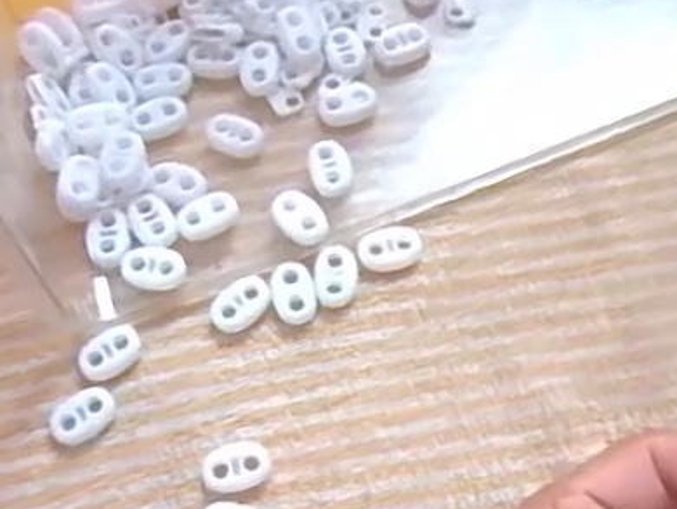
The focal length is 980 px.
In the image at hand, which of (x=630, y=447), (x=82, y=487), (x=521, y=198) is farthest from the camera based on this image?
(x=521, y=198)

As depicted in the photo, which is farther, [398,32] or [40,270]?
[398,32]

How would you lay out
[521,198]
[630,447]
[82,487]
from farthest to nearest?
[521,198], [82,487], [630,447]

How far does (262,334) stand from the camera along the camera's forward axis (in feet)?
1.13

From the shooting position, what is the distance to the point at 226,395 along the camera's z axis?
337mm

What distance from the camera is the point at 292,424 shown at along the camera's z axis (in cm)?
33.2

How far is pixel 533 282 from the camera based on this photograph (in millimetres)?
349

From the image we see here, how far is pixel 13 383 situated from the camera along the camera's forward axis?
1.109 ft

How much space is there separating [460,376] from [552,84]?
0.406 ft

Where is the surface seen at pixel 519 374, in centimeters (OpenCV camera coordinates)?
(6.2, 4.1, 33.6)

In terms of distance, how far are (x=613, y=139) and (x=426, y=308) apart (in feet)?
0.32

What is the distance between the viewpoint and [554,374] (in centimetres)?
33.5

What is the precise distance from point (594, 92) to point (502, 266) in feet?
0.27

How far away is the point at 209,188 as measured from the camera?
1.185ft

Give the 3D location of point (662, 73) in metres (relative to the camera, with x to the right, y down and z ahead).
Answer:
(0.124, -0.069, 0.378)

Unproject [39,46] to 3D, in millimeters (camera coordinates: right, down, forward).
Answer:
(-114, -79, 374)

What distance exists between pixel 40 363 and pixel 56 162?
7.2 cm

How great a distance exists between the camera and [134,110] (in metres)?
0.37

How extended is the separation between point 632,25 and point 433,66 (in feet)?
0.27

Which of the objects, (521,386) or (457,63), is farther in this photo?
(457,63)

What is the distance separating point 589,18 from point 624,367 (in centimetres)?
14.3

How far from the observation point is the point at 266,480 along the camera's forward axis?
0.32 meters

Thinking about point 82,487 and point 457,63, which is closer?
point 82,487
